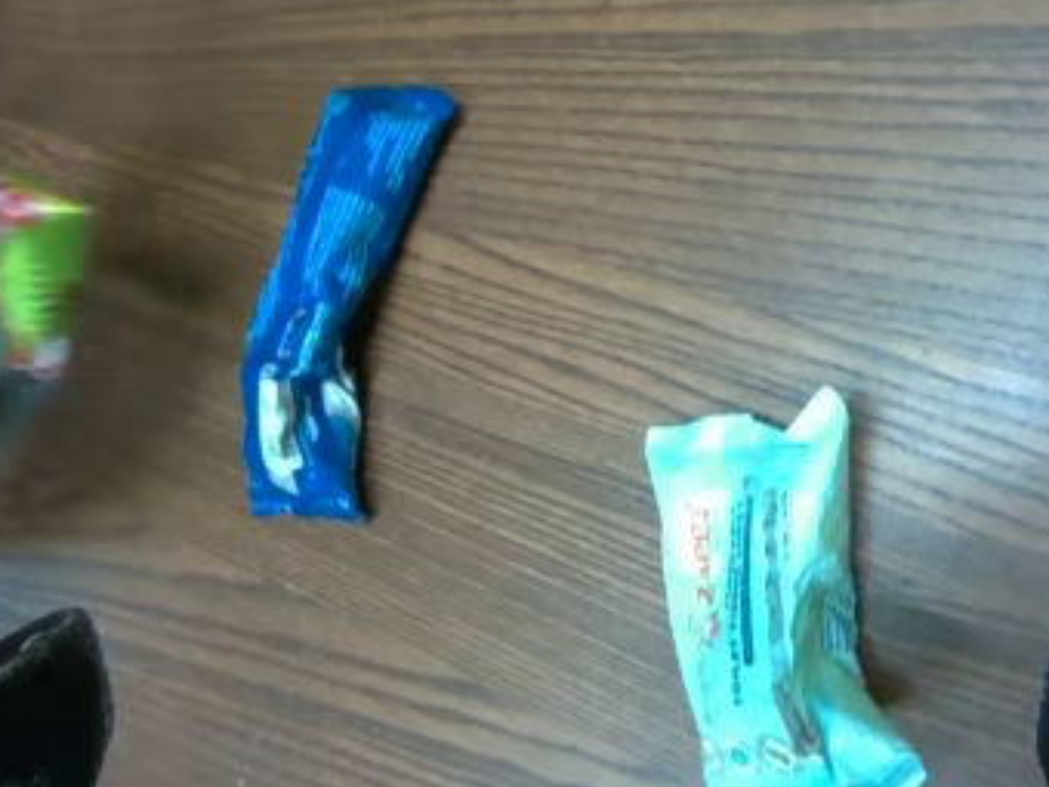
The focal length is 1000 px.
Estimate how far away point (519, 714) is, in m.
0.37
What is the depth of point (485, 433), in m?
0.39
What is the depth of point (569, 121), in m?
0.39
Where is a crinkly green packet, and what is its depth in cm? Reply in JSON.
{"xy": [806, 754], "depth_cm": 27.8}
